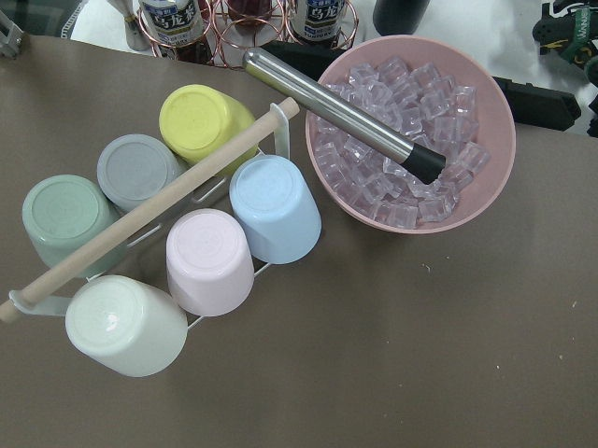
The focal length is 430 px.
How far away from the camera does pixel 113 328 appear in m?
0.295

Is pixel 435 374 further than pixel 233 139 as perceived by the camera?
Yes

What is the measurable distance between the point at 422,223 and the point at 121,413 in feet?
1.168

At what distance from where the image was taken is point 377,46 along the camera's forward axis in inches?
16.90

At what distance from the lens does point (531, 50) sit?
653mm

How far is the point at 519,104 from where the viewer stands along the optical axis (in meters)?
0.493

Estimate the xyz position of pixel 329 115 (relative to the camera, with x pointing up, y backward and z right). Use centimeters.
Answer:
(9.9, -38.8, 2.7)

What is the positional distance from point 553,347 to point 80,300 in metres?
0.460

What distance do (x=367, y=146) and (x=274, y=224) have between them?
16.7 cm

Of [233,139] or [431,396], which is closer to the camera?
[233,139]

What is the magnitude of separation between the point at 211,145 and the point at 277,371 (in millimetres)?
246

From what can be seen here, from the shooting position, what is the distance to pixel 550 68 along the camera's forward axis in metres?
0.649

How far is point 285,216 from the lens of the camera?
32.0cm

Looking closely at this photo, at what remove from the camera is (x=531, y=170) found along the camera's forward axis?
19.85 inches

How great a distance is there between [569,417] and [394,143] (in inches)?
13.44

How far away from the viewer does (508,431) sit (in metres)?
0.445

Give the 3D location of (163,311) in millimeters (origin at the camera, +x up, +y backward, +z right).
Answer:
(-64, -329, -103)

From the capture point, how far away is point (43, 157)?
0.486 metres

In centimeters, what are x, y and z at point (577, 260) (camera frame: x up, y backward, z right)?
(-3.8, -48.4, 31.1)

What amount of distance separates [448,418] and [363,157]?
0.924 feet

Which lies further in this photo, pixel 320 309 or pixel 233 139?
pixel 320 309
